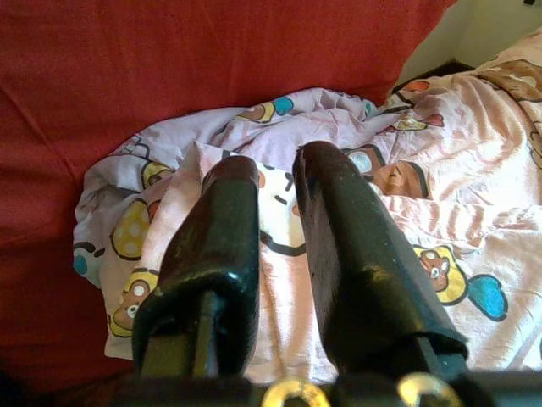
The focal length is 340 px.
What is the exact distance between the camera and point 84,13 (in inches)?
11.10

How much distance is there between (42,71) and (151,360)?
13.14 inches

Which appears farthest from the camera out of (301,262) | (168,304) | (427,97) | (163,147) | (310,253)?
(427,97)

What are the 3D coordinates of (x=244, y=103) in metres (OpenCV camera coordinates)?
(-0.039, -0.149, 0.519)

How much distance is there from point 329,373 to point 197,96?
1.211 ft

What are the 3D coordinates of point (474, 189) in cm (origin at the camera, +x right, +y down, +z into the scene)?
(28.4, -1.5, 46.2)

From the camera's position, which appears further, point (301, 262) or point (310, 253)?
point (301, 262)

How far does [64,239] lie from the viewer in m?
0.49

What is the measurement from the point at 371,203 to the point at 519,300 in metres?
0.37

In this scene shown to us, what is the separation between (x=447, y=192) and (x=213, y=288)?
46.6 centimetres

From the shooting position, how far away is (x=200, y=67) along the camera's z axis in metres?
0.41

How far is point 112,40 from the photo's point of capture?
12.43 inches

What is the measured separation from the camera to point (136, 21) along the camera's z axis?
0.31 meters

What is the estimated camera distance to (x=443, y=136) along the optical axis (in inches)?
21.02

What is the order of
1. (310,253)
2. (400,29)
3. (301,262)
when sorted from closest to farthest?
(310,253)
(301,262)
(400,29)

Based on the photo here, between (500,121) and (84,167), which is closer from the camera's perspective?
(84,167)

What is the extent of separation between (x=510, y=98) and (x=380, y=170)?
35.0cm

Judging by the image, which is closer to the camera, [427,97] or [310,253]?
[310,253]

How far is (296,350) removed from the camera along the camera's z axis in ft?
1.00

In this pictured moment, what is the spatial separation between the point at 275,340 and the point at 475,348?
0.642 ft

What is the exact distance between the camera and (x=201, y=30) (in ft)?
1.17

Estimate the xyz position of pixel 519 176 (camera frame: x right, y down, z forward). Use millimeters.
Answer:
(363, -35, 483)

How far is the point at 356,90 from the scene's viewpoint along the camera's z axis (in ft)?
2.08
